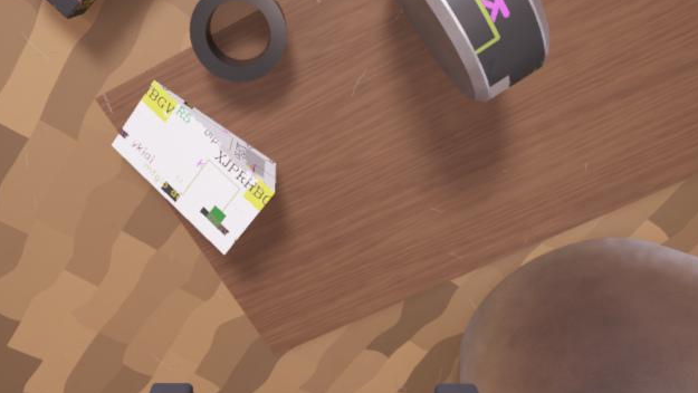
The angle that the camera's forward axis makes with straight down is 27 deg.
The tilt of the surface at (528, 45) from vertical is 65 deg.
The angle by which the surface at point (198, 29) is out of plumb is 90 deg.
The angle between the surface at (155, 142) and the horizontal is 26 deg.
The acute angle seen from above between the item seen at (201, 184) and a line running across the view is 40 deg.
